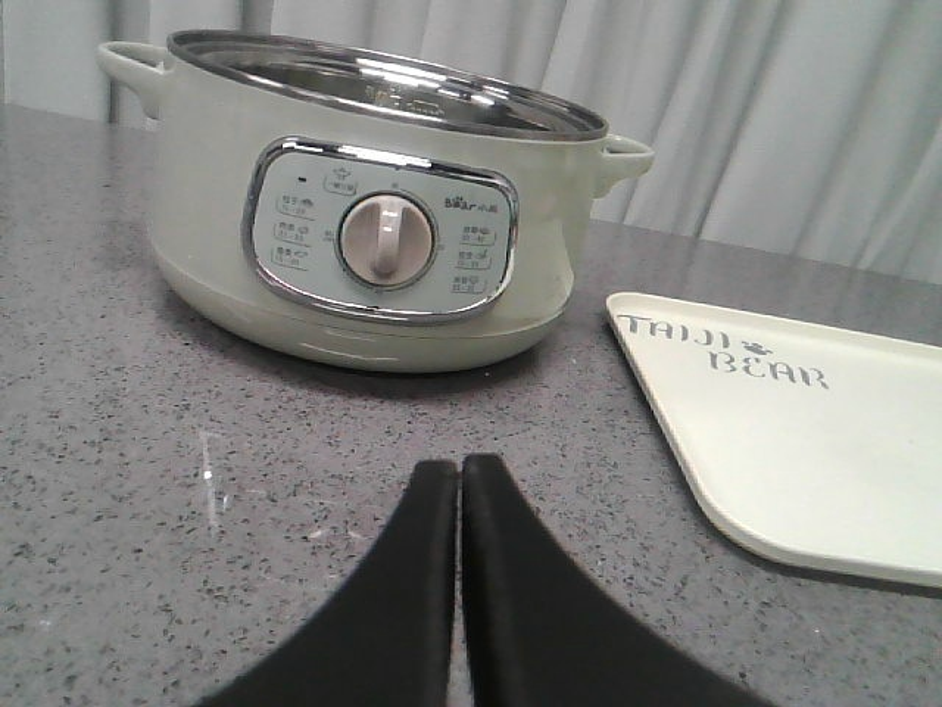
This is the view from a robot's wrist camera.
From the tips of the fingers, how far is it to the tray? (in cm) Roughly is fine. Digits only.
35

